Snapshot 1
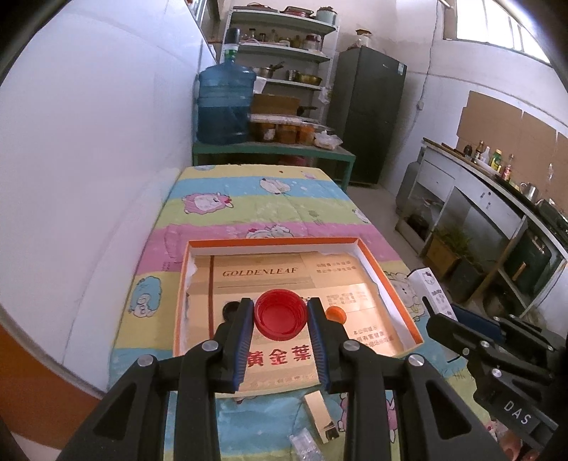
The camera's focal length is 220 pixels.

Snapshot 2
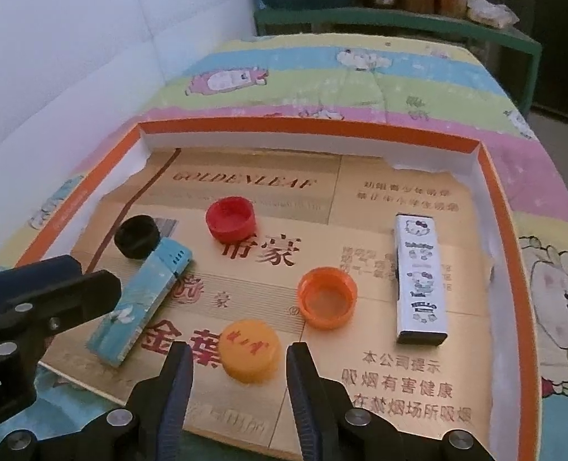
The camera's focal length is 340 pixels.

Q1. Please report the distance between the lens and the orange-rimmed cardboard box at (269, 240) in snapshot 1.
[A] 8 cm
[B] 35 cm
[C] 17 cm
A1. [B]

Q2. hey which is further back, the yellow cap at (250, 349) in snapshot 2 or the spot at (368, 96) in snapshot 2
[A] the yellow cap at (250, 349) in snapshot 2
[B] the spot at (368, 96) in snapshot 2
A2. [B]

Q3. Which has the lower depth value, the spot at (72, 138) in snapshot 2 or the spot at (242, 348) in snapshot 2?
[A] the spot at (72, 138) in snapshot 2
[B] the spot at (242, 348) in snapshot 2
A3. [B]

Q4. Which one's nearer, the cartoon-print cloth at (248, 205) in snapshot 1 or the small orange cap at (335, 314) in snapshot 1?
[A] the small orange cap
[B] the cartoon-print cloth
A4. [A]

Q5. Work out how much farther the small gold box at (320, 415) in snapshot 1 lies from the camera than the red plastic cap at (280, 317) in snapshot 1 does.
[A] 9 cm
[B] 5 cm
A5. [B]

